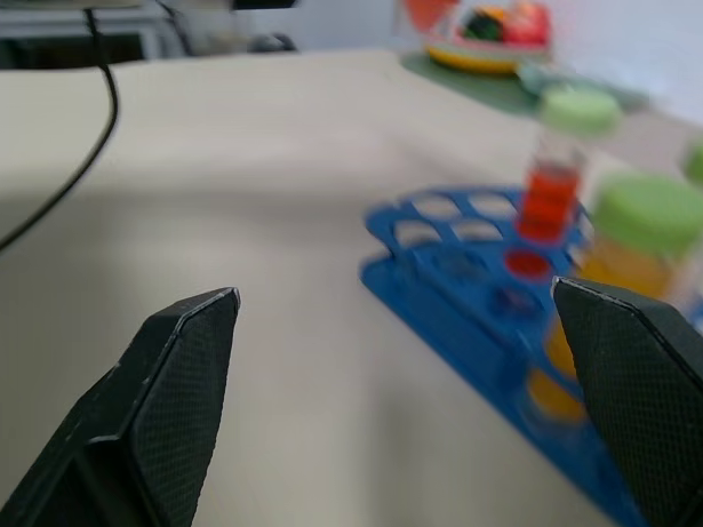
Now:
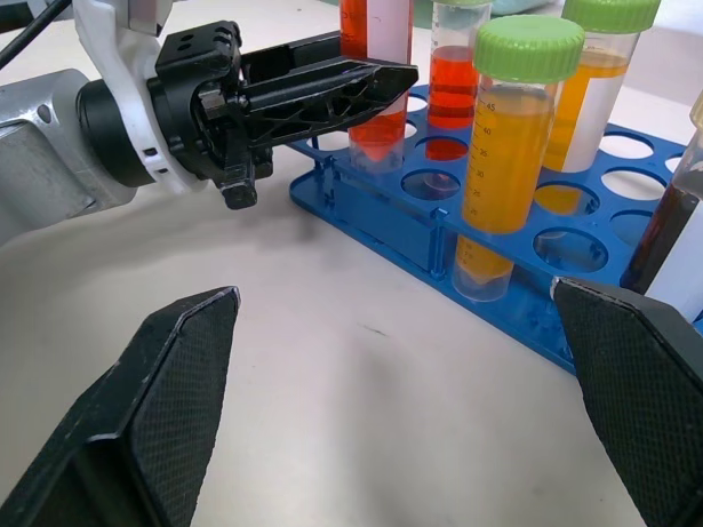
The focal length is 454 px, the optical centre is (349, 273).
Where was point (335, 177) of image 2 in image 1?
[411, 273]
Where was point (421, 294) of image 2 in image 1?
[481, 410]
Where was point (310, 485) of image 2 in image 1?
out of view
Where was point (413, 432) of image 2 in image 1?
out of view
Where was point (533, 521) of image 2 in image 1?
out of view
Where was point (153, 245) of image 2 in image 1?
hidden
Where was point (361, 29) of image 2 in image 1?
moved
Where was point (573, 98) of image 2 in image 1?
hidden
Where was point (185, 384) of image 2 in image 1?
on the gripper
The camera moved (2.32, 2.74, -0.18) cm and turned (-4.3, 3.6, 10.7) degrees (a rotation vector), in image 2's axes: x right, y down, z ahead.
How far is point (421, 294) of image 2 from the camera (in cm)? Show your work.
In image 1: (481, 410)
Lens distortion: small
Corrected for the turn = (481, 410) rotated by (4.3, -3.6, -10.7) degrees = (468, 349)
Disparity in y = 349 - 294 = 55 px
Pixels from centre = 349 - 273 = 76 px
Depth = (focal length * move down - pixels from centre * move ahead) / disparity = (454 * 2.74 - 76 * (-0.18)) / 55 = (1243.96 - (-13.68)) / 55 = 1257.64 / 55 = 22.9 cm
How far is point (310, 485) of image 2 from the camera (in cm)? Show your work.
In image 1: out of view, so can't triangulate
Depth ≈ 15.7 cm
